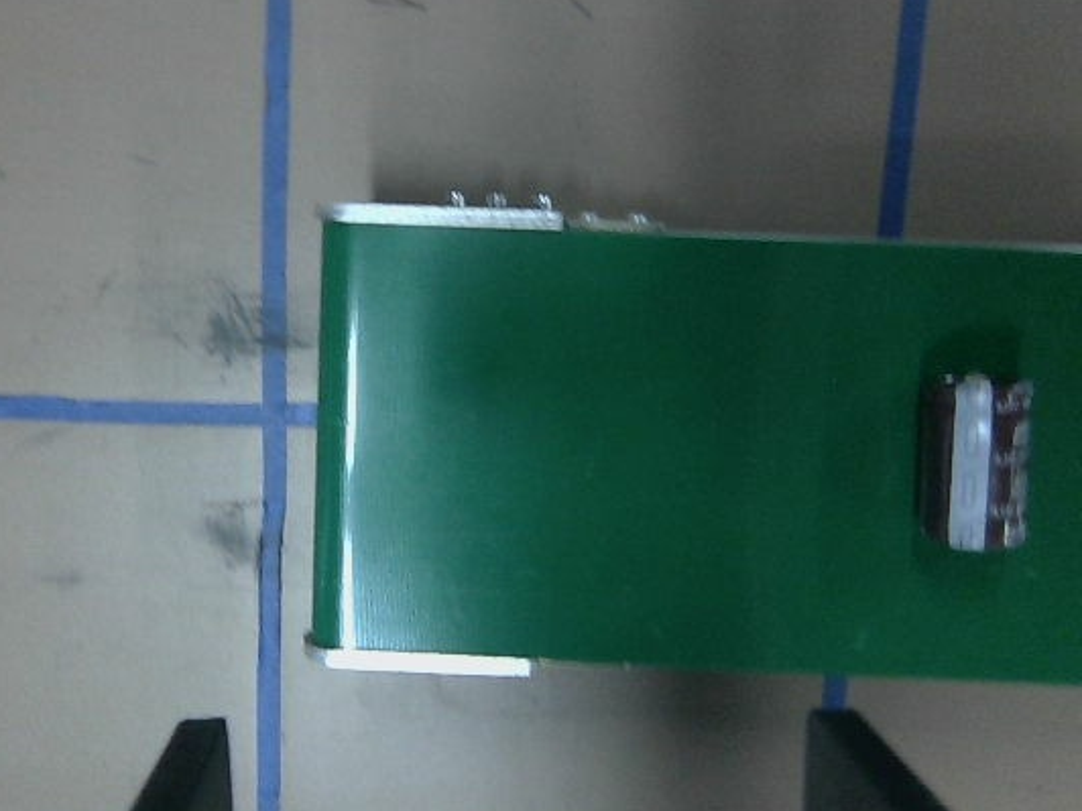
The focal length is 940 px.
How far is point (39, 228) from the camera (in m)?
0.39
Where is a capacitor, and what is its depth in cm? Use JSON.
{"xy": [975, 429], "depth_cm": 28.2}
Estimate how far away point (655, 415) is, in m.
0.30
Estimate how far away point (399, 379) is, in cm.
30.3
